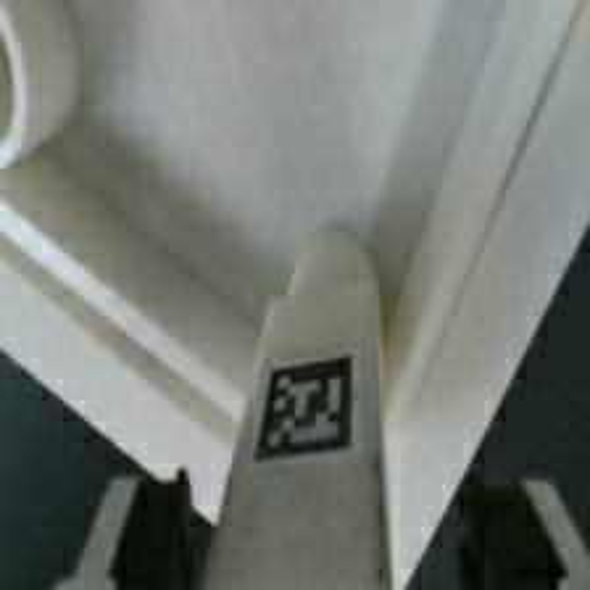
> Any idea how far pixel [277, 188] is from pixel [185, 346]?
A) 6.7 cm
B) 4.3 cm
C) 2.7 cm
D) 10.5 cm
B)
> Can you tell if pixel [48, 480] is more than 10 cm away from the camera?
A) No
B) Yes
B)
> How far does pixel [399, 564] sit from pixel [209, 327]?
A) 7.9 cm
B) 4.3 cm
A)
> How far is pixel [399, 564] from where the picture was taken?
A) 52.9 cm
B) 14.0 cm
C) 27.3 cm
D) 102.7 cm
B)
